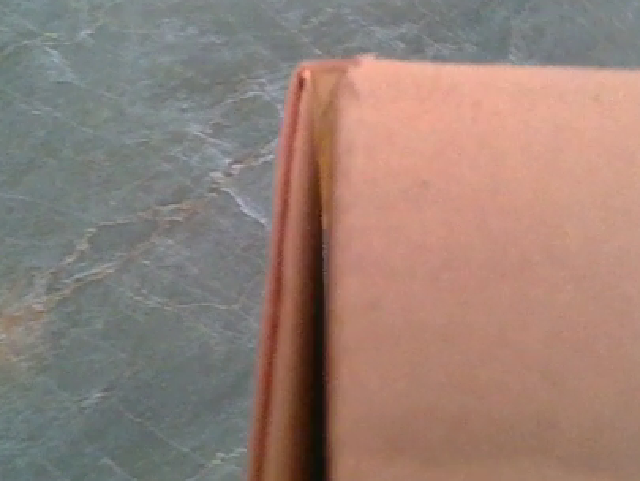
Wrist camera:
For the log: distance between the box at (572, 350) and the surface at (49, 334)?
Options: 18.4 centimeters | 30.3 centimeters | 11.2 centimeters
11.2 centimeters
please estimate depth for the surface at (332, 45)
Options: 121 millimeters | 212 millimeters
212 millimeters
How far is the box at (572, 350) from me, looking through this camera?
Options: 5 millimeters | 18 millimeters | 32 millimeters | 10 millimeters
32 millimeters
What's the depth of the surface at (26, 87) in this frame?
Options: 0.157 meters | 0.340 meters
0.157 meters
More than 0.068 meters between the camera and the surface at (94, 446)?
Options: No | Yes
Yes
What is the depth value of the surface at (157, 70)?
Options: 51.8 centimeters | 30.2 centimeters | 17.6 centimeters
17.6 centimeters
